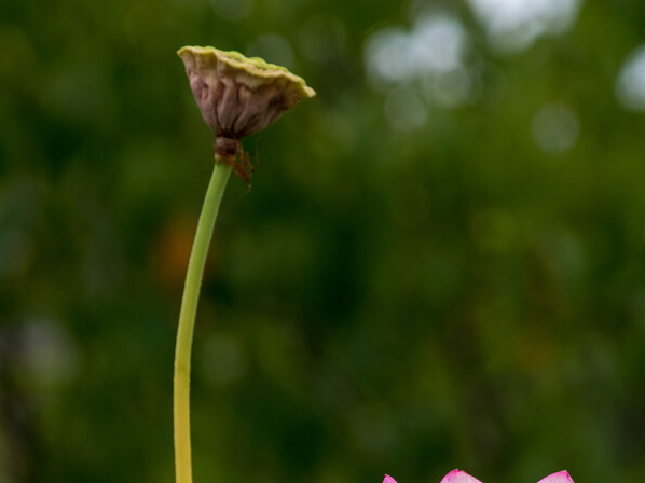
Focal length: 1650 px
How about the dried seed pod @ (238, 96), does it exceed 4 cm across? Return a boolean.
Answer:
true
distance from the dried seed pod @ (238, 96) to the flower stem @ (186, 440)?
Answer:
around 19.2 cm
